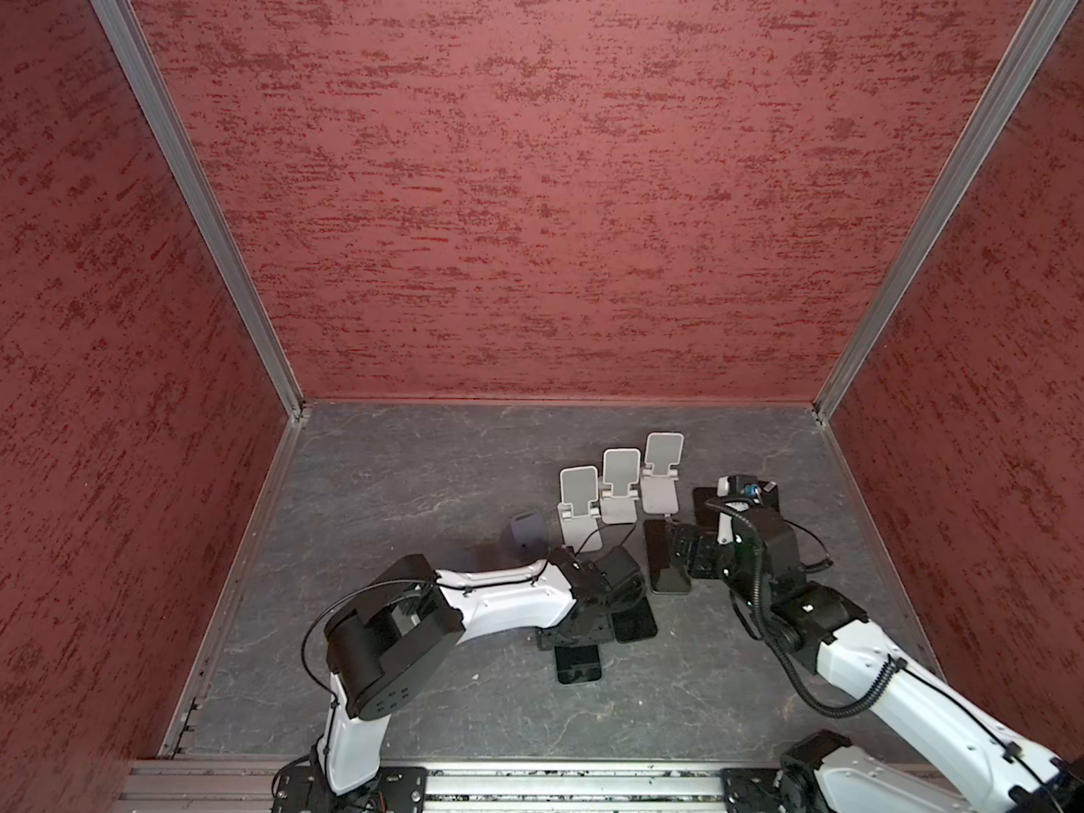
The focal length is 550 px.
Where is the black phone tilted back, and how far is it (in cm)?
(629, 629), 89.1 cm
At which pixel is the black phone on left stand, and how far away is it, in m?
(655, 559), 0.980 m
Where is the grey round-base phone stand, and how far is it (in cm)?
(527, 531), 95.5 cm
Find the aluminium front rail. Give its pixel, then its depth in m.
(183, 796), 0.765 m
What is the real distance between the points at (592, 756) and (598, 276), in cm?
78.7
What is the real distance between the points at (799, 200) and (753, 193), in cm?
8.0
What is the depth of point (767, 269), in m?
1.01
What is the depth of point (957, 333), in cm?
88.9
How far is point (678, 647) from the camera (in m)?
0.90
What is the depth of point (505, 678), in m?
0.86
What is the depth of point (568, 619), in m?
0.64
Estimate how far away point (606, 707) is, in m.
0.84
